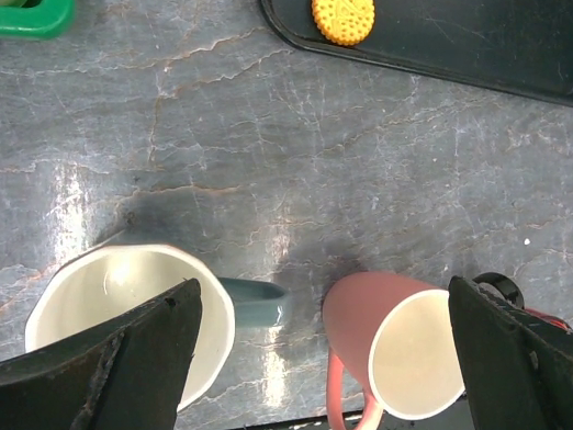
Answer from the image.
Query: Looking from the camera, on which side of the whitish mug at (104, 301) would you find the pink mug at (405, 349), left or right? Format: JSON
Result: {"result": "right"}
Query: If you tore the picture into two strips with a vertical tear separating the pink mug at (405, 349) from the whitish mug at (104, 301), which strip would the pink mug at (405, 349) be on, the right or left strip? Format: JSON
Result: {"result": "right"}
